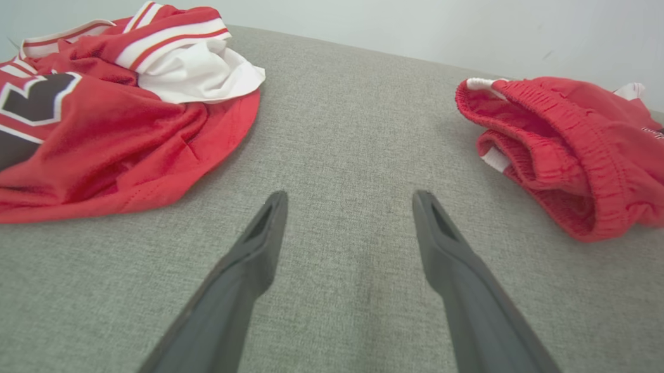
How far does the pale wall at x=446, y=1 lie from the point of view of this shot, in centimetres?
47.9 centimetres, roughly.
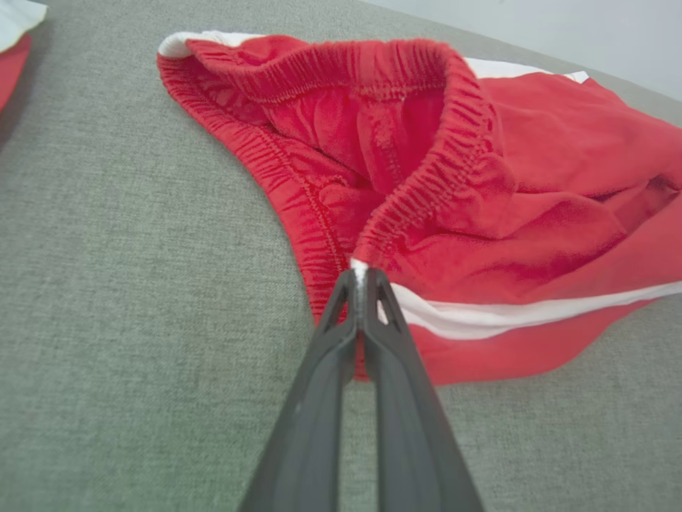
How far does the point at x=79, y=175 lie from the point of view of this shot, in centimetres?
14.1 centimetres, roughly.
